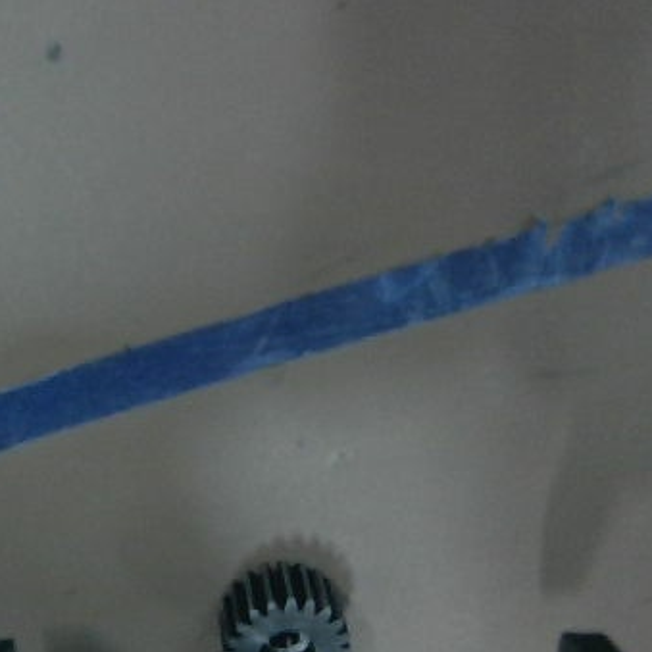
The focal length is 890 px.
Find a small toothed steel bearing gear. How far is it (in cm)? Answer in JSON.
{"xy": [281, 616], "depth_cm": 15.1}
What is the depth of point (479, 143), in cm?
13.4
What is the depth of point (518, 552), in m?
0.159
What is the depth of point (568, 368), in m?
0.148
